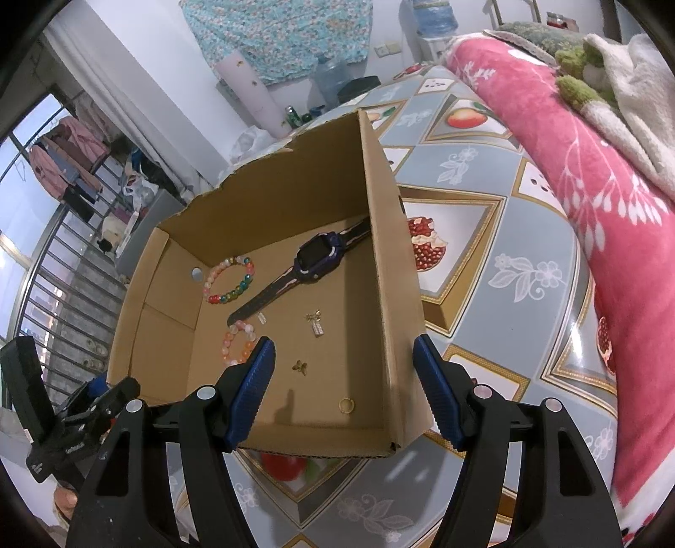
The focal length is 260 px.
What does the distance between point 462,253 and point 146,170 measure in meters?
2.081

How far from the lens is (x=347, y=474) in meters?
0.156

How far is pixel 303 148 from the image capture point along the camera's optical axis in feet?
0.675

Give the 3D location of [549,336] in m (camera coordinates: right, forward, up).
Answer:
(0.138, 0.130, -0.040)

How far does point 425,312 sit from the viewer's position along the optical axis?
0.196 meters

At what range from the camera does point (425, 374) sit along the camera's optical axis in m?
0.093

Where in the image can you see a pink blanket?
(590, 177)

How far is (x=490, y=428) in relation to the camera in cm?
5.6

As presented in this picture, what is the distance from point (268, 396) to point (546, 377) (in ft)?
0.743

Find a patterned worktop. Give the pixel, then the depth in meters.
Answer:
(498, 270), 0.174 meters

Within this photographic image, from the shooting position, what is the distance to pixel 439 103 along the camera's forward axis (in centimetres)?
30.1

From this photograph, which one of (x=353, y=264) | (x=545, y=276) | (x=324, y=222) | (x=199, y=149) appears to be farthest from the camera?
(x=199, y=149)

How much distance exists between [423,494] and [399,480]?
22 mm

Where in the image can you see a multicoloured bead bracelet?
(230,280)

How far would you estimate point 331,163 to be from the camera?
219 mm

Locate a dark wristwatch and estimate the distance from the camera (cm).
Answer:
[314,259], 25.0 cm

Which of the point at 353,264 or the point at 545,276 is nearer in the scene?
the point at 545,276

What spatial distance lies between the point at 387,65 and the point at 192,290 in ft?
6.083

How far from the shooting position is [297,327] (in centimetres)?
23.8

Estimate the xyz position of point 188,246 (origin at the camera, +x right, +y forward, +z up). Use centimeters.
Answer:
(-21.8, 31.4, 4.3)

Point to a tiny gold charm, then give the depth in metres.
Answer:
(300, 367), 0.216 metres

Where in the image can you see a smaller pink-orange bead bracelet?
(238, 342)

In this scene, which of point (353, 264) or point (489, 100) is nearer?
point (353, 264)
